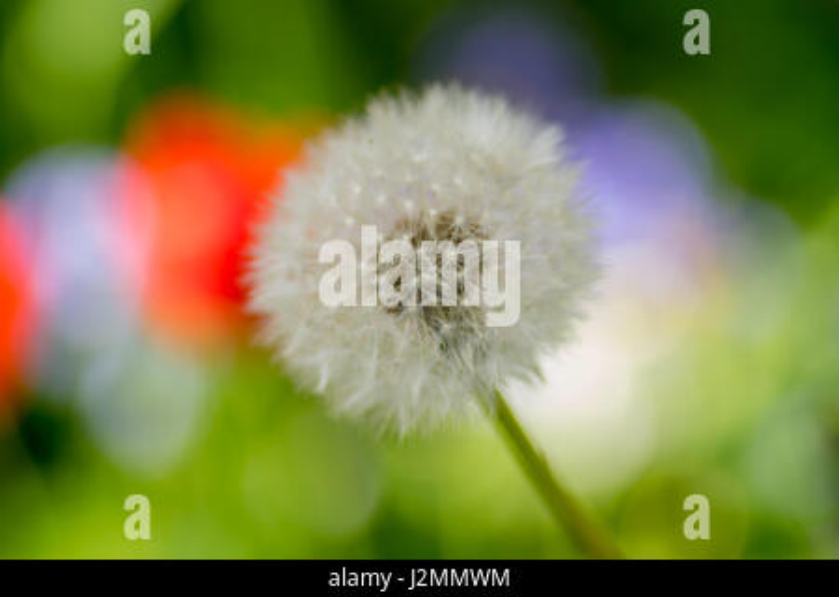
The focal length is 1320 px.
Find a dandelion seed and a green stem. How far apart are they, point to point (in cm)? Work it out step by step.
Dandelion seed: pixel (437, 206), depth ~ 16.5 cm
Green stem: pixel (552, 487), depth ~ 16.5 cm
Difference in the image plane ~ 3.8 cm
Depth difference = 16.5 - 16.5 = 0.0 cm
Total distance = sqrt(difference in the image plane**2 + depth difference**2) = sqrt(3.8**2 + 0.0**2) = 3.8 cm
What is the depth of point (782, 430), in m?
0.241
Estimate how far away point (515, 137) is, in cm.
17.6
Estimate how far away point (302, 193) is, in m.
0.175
